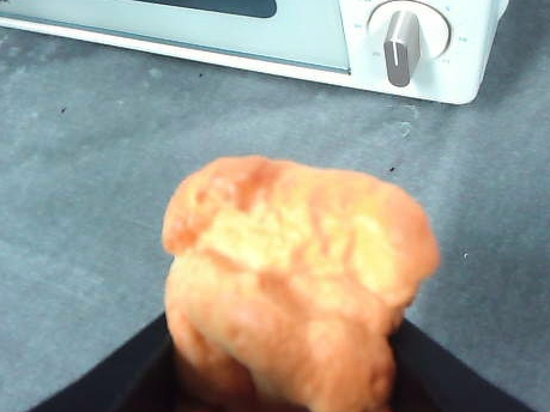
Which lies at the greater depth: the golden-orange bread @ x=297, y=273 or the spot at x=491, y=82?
the spot at x=491, y=82
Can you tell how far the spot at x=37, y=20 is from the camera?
37.3 cm
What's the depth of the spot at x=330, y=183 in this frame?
9.5 cm
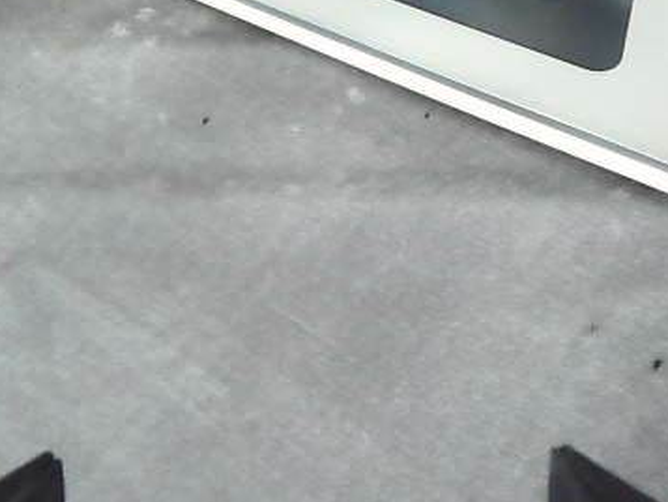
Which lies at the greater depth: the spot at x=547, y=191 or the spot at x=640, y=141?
the spot at x=547, y=191
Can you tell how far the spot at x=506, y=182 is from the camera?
34.4 cm
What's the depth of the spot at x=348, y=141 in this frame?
36.8 cm
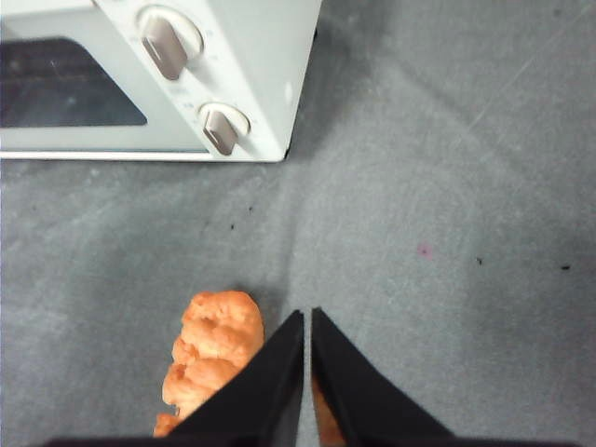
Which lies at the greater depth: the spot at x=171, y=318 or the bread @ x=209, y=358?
the spot at x=171, y=318
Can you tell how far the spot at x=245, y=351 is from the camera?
26.5 cm
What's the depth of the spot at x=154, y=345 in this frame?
32.2 cm
